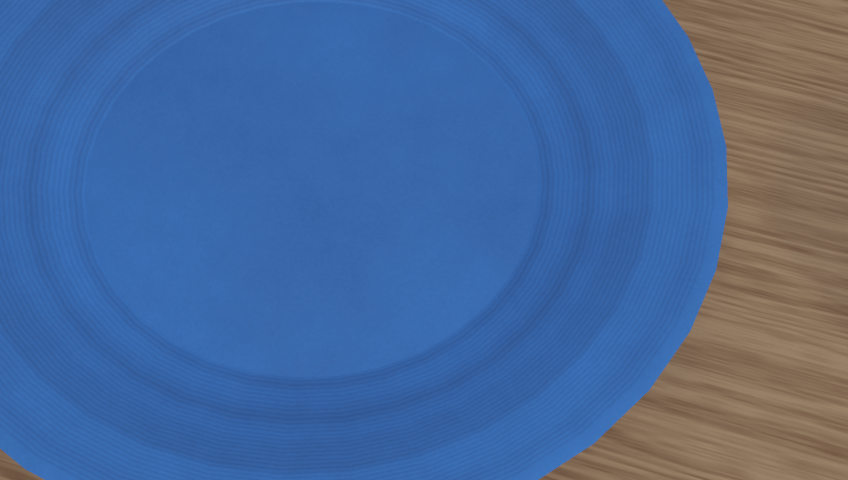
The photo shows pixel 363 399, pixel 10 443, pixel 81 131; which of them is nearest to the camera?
pixel 10 443

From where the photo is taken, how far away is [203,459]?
9.05 inches

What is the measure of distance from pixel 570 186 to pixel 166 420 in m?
0.11

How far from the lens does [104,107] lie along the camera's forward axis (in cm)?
28.7

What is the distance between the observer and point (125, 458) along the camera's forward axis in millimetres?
227

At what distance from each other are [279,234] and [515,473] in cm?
8.5

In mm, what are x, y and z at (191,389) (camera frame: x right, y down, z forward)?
(-51, 33, 245)

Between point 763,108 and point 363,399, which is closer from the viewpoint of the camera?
point 363,399

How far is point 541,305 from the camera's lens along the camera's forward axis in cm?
25.8

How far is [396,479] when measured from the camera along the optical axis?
0.742 ft

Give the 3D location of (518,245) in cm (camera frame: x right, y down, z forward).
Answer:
(2.3, 0.1, 27.1)

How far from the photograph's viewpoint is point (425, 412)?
24.1cm

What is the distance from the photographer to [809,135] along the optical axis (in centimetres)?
29.6

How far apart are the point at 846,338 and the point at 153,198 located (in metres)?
0.17

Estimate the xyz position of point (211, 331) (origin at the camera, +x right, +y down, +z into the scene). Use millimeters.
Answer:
(-49, 21, 257)

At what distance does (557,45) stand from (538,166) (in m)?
0.04

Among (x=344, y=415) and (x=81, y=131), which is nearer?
(x=344, y=415)

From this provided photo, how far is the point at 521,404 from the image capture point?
238 mm

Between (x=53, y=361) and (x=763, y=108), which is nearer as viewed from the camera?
(x=53, y=361)

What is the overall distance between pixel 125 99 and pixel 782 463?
0.601 feet

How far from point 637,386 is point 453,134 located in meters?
0.09

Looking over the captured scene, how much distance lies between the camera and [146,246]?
0.877 feet

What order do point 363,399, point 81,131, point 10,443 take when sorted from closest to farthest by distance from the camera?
point 10,443 < point 363,399 < point 81,131
